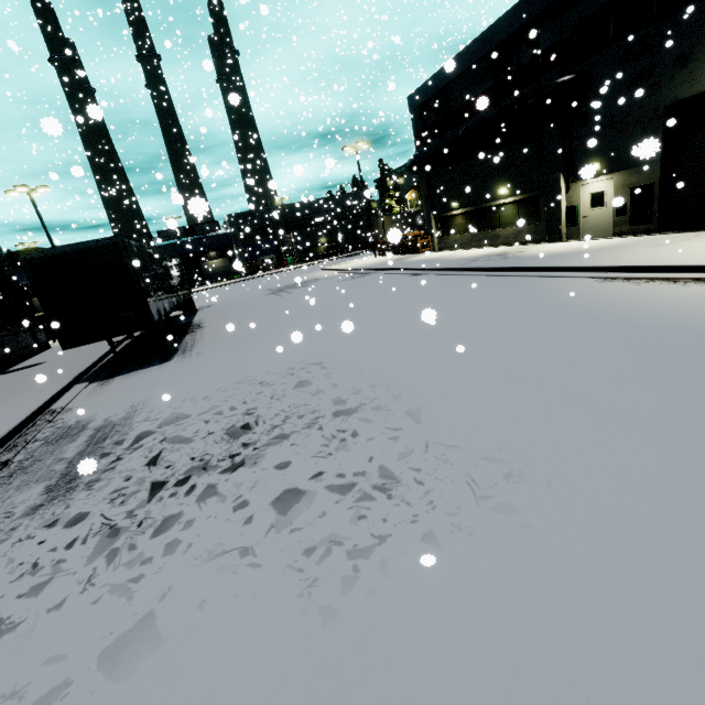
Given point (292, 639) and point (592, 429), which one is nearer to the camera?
point (292, 639)

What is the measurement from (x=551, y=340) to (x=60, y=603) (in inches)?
299

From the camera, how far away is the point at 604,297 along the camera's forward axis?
8359 mm

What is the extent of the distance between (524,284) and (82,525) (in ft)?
39.8

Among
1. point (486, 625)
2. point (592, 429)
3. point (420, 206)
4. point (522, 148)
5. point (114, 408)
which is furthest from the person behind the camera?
point (420, 206)

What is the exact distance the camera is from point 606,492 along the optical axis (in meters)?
3.08

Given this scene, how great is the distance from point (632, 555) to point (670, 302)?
6889 mm

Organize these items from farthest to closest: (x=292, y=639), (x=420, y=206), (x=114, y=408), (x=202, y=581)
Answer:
(x=420, y=206) → (x=114, y=408) → (x=202, y=581) → (x=292, y=639)

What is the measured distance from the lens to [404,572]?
2775 mm

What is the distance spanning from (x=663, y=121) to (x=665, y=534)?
17.1 meters

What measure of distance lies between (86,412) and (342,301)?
33.4ft

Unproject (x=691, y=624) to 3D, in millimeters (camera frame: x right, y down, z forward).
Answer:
(1999, 1602, 2080)

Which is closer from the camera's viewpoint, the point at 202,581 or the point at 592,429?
the point at 202,581

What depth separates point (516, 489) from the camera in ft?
10.9

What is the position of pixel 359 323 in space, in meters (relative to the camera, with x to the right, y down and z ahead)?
(0.23, -0.92, 11.12)

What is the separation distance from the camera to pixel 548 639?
2.16m

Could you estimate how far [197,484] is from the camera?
4.53 m

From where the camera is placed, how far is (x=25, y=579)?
3549 millimetres

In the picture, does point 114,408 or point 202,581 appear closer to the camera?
point 202,581

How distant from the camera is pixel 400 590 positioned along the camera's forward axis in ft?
8.66

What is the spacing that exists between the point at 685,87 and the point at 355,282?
15.4m

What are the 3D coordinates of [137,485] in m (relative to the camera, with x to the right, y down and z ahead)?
(-2.94, 1.82, 4.82)

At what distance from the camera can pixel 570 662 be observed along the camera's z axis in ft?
6.66
